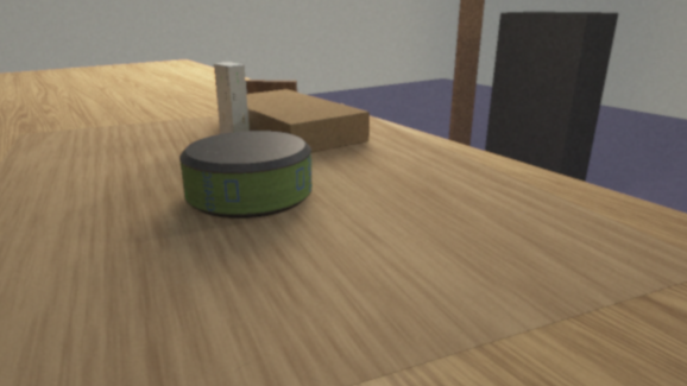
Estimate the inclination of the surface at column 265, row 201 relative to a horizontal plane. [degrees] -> 90 degrees
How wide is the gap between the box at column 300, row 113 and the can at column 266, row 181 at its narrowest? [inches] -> 2 inches
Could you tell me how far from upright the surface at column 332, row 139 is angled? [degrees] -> 0 degrees
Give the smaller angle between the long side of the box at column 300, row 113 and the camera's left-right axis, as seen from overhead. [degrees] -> 55 degrees
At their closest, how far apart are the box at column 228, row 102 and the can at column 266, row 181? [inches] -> 4 inches
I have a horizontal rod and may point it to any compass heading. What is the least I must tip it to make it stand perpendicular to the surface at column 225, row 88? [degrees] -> 0 degrees
